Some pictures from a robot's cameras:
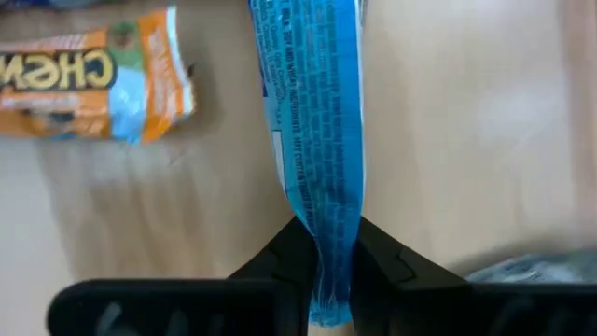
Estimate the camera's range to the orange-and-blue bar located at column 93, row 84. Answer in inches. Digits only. 3.2
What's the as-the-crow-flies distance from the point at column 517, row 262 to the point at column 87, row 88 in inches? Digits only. 7.1
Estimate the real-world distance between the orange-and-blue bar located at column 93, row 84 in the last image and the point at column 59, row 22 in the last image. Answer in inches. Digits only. 1.5
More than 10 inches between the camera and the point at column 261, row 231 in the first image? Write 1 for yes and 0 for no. 0
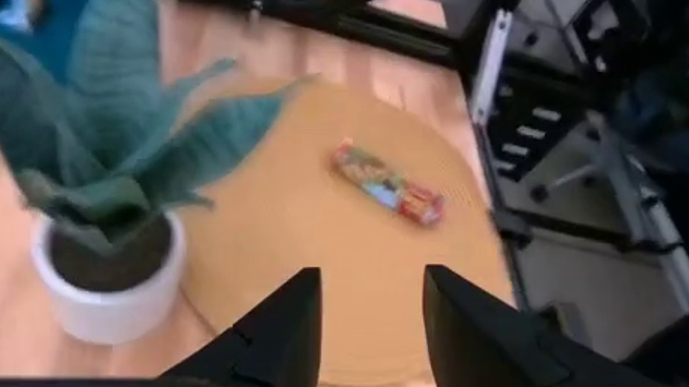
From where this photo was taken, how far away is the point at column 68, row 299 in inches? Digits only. 11.6
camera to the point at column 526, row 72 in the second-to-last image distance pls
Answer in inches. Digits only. 5.4
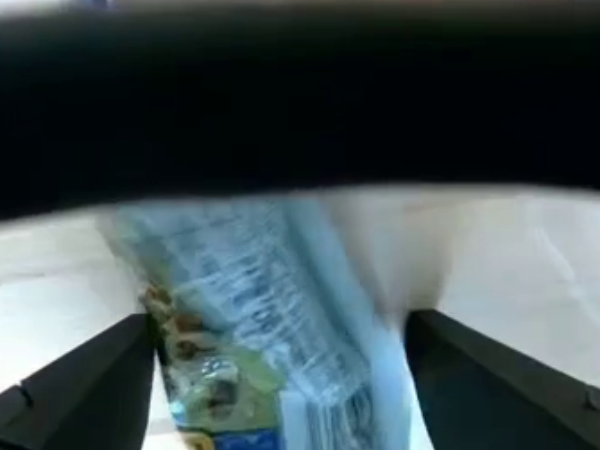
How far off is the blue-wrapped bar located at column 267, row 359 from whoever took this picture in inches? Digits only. 4.1
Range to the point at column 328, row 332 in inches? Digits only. 4.2
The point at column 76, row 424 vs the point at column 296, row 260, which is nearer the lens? point at column 76, row 424
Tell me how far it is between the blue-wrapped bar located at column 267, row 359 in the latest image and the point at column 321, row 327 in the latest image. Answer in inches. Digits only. 0.4
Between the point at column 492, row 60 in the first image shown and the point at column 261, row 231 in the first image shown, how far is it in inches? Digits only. 4.9
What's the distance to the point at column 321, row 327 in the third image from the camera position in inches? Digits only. 4.1
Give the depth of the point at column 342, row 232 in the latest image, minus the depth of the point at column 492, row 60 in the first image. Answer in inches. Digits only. -1.3
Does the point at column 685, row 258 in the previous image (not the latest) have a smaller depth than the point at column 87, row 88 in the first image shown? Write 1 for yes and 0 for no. 0
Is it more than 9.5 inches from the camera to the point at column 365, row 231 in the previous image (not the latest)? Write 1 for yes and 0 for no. 1
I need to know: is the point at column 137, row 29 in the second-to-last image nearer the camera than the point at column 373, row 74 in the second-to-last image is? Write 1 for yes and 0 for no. 1
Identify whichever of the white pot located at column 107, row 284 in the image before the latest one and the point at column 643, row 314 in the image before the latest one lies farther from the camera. point at column 643, row 314 in the image before the latest one
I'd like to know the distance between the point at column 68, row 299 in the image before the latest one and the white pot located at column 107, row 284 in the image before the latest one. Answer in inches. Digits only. 0.9
